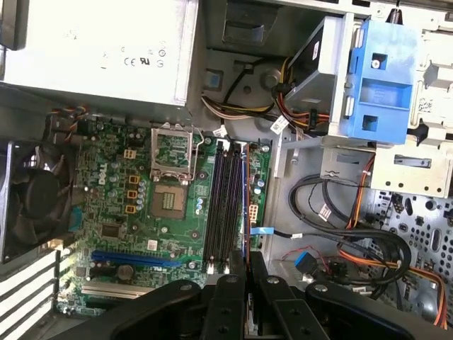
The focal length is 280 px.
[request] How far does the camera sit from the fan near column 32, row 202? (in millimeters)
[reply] 232 millimeters.
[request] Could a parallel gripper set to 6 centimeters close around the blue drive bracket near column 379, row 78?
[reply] Yes.
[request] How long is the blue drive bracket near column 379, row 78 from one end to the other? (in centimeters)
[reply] 8.1 centimeters.
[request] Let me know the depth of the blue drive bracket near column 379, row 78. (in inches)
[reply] 7.6 inches.
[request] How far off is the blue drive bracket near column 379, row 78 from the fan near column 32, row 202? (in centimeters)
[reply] 28.6 centimeters.
